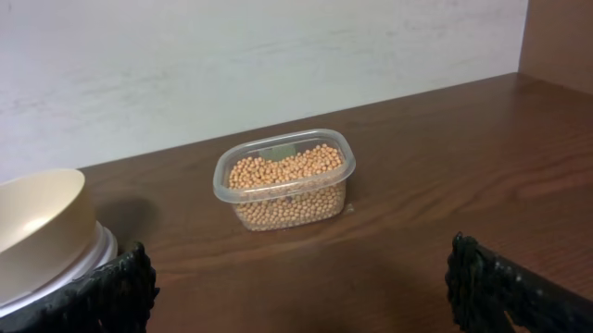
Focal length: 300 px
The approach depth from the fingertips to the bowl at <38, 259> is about 132 millimeters.
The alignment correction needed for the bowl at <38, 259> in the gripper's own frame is 228 millimeters to the left and 115 millimeters down.
